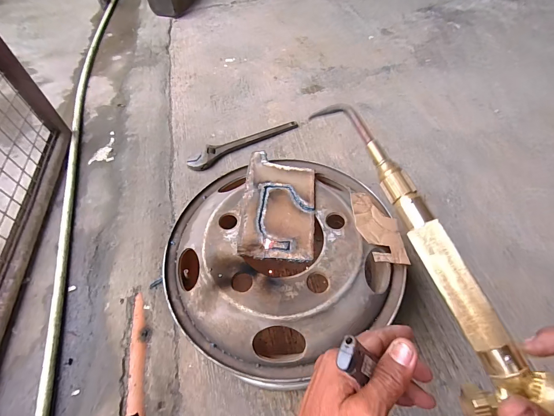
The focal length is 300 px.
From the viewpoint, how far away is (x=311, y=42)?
1386 millimetres

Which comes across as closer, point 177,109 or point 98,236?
point 98,236

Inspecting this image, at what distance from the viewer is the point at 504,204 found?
811 mm

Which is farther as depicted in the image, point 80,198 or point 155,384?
point 80,198

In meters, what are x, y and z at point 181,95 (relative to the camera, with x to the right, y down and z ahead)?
(-0.381, -0.448, 1.188)

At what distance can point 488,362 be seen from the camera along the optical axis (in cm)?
21.9

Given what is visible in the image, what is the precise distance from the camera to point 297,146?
0.969m

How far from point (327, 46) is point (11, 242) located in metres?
1.366

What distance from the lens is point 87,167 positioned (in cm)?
95.3

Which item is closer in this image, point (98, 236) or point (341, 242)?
point (341, 242)

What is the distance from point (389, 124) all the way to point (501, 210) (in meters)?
0.426

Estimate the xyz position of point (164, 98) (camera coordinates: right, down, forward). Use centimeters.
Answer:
(-44.1, -43.1, 117.0)

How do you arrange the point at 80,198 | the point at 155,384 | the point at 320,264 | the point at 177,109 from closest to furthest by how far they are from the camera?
the point at 320,264 < the point at 155,384 < the point at 80,198 < the point at 177,109

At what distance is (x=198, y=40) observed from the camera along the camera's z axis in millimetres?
1455

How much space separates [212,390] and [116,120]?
0.975 m

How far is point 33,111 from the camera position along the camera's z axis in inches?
35.43

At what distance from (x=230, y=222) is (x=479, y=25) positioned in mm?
1602

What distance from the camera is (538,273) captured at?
68.5 cm

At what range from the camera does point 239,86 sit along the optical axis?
1.191 m

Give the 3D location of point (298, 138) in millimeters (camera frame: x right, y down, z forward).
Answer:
(72, -234, 996)

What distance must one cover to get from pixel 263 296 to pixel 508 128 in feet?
3.335

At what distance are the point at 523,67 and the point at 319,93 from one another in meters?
0.813

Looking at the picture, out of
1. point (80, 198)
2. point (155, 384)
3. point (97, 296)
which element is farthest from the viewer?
point (80, 198)
